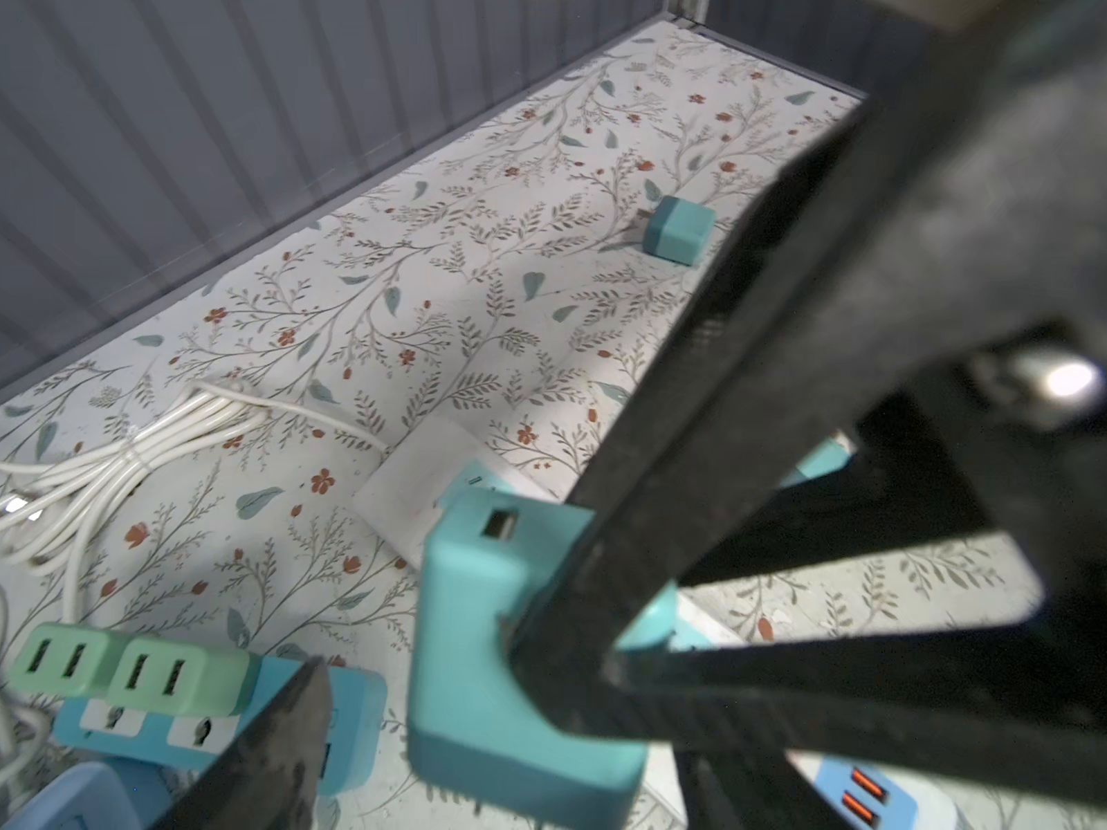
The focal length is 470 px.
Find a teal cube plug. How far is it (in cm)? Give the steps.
Location: (679, 226)
Edges: (649, 221), (707, 240)
Size in pixels = sqrt((707 - 649)^2 + (240 - 221)^2) = 61 px
True size ≈ 4.6 cm
Distance = focal length * true size / size in pixels = 470 * 4.6 / 61 = 35.4 cm
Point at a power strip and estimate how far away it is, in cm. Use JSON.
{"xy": [158, 739], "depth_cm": 22.7}
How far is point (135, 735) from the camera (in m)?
0.228
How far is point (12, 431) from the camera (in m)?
0.365
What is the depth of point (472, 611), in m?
0.072
